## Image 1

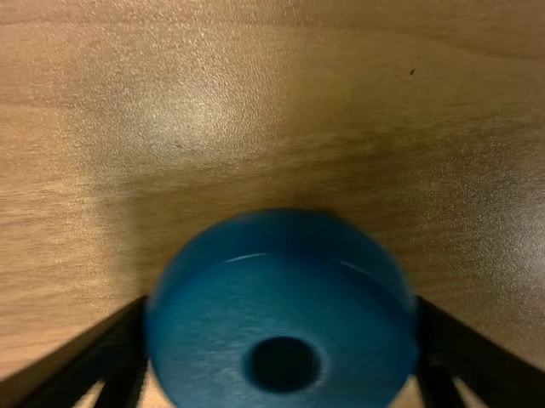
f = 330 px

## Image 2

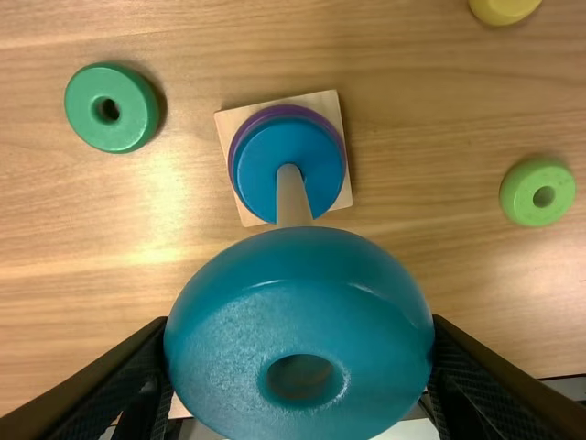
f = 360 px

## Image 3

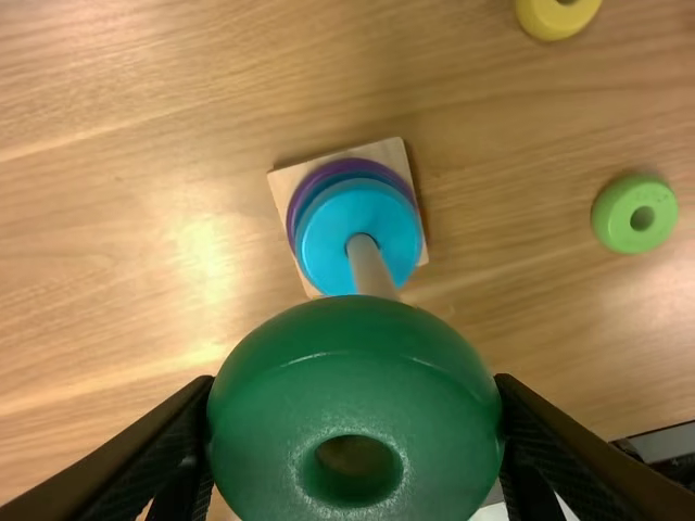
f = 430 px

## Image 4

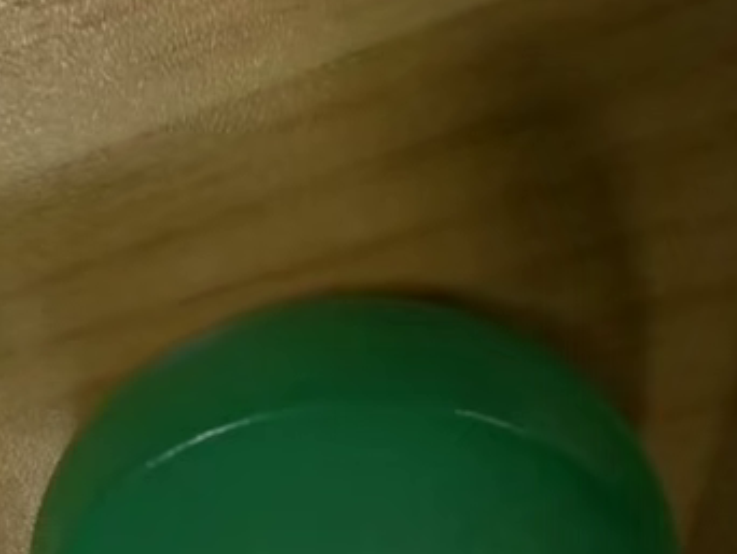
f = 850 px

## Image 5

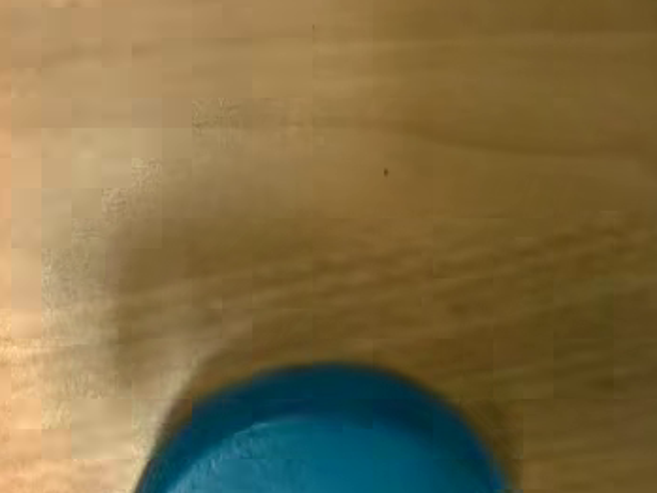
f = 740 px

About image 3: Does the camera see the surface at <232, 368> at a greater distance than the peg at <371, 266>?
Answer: No
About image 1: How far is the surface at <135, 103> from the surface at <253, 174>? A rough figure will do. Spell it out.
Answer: One inch
